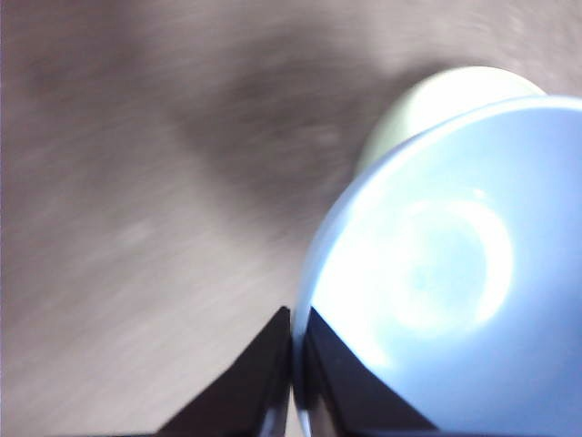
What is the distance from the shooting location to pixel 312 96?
0.856 ft

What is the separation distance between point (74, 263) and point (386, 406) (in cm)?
19.4

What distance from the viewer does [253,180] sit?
24.7 cm

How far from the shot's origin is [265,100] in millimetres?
250

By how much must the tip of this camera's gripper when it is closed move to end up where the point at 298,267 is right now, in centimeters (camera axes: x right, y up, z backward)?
(0.0, 0.0, -13.3)

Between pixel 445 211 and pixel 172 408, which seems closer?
pixel 445 211

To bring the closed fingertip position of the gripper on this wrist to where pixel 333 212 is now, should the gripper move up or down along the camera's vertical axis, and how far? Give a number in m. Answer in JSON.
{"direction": "up", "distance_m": 0.031}

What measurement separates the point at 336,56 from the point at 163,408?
0.770ft

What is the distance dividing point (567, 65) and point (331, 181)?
0.236 metres

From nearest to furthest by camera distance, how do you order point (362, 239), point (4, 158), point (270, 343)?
point (270, 343), point (362, 239), point (4, 158)

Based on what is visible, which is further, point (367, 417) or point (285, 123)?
point (285, 123)

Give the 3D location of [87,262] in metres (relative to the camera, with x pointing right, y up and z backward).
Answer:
(-0.110, -0.023, -0.217)

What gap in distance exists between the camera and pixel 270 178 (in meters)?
0.251

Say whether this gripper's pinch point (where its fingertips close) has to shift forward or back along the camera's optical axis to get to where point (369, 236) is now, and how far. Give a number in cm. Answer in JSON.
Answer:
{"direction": "forward", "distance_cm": 4.3}

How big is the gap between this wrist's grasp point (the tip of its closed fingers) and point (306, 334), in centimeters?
1.9

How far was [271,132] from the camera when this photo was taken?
0.252 metres

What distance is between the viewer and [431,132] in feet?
0.364

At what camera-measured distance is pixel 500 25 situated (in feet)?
1.031

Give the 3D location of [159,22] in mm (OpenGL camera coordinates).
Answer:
(-76, 109, -230)

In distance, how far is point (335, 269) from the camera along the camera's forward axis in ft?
0.522

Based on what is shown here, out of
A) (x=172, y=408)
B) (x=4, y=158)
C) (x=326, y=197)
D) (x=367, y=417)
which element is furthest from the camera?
(x=326, y=197)

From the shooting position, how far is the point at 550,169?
0.147 m

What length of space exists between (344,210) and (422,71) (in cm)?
21.9

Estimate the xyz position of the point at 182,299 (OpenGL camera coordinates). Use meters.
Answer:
(-0.065, -0.045, -0.233)

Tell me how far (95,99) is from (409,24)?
0.208 m

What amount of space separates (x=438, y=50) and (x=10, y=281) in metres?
0.299

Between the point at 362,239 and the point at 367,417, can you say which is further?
the point at 362,239
